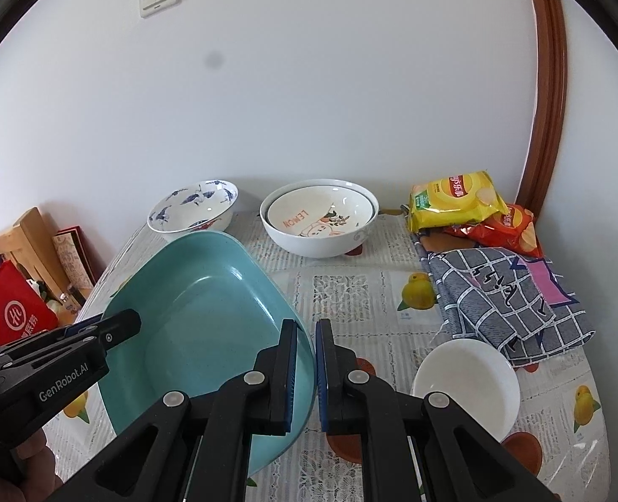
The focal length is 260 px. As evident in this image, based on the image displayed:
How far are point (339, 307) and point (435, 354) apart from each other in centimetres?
15.3

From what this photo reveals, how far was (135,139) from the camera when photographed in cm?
45.5

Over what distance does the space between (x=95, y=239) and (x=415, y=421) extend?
0.908 m

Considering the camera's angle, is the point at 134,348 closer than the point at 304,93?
Yes

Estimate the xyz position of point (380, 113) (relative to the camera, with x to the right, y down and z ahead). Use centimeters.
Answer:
(13.7, -26.4, 43.5)

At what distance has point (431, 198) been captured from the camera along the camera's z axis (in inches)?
16.50

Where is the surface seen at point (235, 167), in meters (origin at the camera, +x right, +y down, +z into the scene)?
(-0.152, -0.175, 0.509)

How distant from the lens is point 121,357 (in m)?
0.123

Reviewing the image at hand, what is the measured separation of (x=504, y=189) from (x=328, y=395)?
0.683m

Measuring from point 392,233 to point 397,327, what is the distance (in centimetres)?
20.8

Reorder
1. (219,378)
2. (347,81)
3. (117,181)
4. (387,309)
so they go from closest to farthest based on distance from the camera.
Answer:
(219,378) → (387,309) → (347,81) → (117,181)

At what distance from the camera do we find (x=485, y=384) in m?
0.205

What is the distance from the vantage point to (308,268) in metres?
0.400

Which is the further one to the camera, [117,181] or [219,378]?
[117,181]

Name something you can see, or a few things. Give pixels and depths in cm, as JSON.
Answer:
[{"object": "checked towel", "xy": [508, 298], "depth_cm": 28.8}, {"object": "yellow chip bag", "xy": [457, 199], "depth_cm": 39.1}, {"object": "small white bowl", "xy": [465, 383], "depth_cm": 22.4}]

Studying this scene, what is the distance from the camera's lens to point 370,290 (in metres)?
0.362

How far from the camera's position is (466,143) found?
45.2 centimetres

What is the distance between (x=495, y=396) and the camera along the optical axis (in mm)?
211
